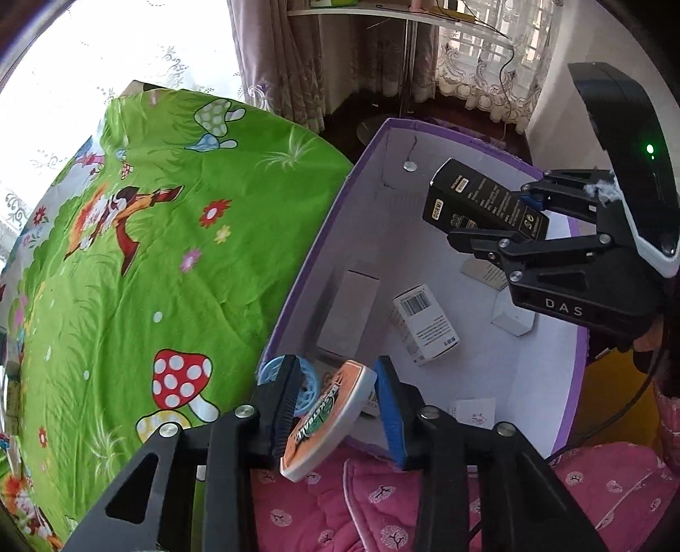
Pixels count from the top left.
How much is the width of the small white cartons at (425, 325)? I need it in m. About 0.048 meters.
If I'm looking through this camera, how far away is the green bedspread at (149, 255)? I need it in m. About 0.197 meters.
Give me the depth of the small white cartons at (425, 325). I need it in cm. About 23.3 centimeters.
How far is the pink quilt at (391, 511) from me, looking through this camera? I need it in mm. About 135 millimeters.
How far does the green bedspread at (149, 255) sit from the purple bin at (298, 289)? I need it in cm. About 15.3 centimeters.
